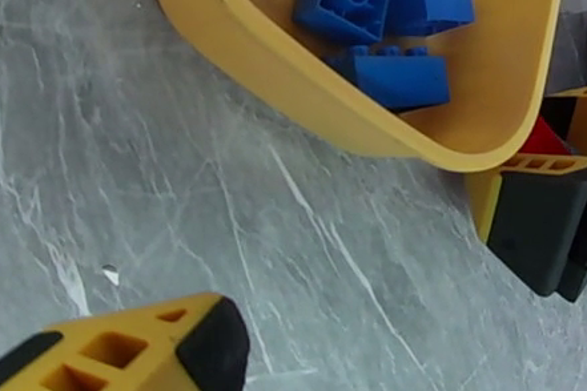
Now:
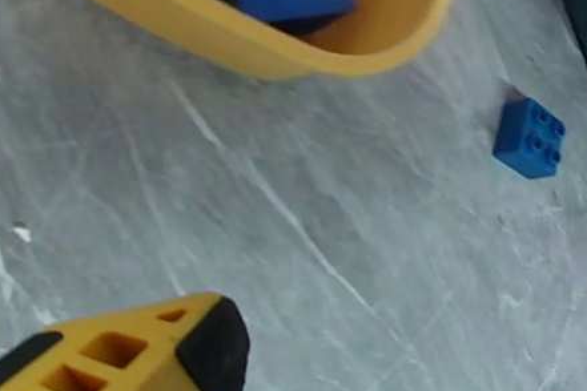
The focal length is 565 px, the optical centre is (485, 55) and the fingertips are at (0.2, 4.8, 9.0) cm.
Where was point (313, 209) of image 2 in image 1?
[383, 275]
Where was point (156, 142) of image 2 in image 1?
[251, 202]
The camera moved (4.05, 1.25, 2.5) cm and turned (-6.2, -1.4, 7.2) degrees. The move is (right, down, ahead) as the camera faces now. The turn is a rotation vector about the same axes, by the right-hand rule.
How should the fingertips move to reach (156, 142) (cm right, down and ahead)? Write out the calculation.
In image 1: (251, 202)
Lens distortion: too large to triangulate
Depth ≈ 16.6 cm
Right of the camera ≈ -11.3 cm
Down from the camera ≈ 3.0 cm
From the fingertips = (right, down, depth) - fingertips = (-11.3, 3.0, 16.6) - (0.2, 4.8, 9.0) = (-11.5, -1.8, 7.6) cm
Would the fingertips close on that exact spot? no
